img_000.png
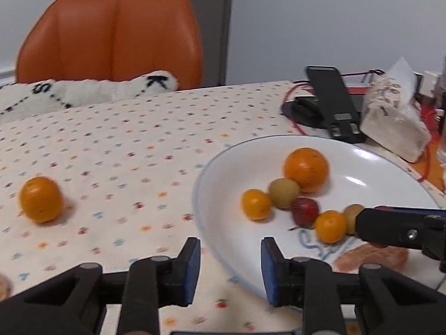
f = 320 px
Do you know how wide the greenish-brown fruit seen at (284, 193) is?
2.4 centimeters
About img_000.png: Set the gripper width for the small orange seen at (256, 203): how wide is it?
2.4 centimeters
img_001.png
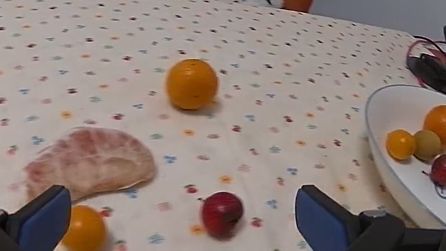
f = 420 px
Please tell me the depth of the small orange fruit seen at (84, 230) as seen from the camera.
19.2 centimeters
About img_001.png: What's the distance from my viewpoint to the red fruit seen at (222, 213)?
22.0 centimeters
